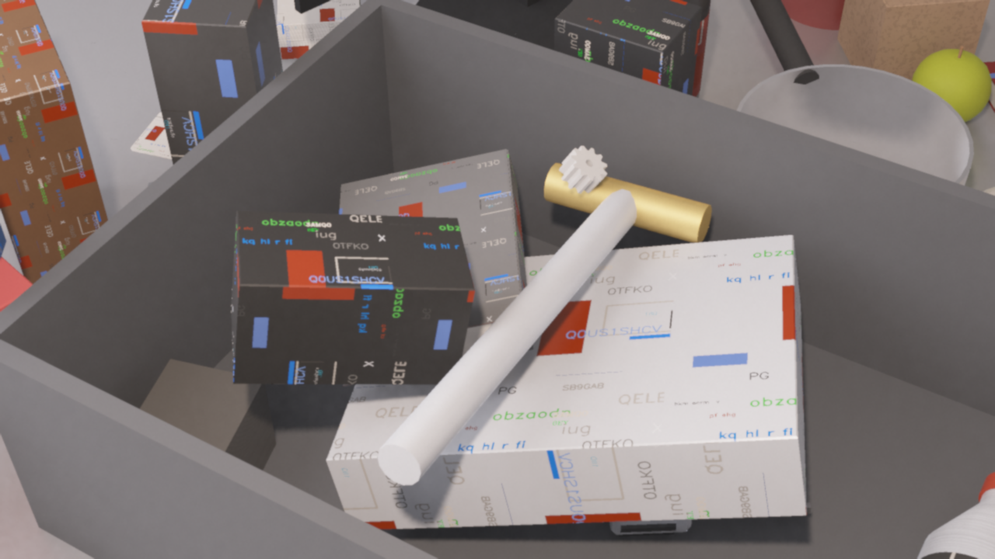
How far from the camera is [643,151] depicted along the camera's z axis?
93.3 cm

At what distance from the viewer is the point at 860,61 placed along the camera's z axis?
3.888 ft

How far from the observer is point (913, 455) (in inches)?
35.22

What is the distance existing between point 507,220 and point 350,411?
0.17m

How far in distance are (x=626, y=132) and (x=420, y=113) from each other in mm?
176

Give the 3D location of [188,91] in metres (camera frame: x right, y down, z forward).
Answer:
(-0.206, -0.126, 0.915)

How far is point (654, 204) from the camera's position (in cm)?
89.8

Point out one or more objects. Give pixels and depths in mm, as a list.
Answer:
- hammer (535, 310): 787 mm

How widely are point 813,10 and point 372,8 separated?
46.3 centimetres

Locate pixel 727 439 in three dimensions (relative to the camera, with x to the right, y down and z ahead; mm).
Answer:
(123, 86, 731)

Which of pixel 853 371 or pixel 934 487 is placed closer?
pixel 934 487

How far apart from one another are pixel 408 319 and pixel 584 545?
0.20m

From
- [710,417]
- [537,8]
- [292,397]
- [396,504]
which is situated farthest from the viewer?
[537,8]

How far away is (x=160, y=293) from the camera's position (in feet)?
2.84

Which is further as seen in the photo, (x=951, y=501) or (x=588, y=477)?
(x=951, y=501)

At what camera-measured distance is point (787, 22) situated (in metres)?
1.08

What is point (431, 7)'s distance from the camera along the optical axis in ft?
4.14

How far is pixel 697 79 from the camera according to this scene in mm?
1099
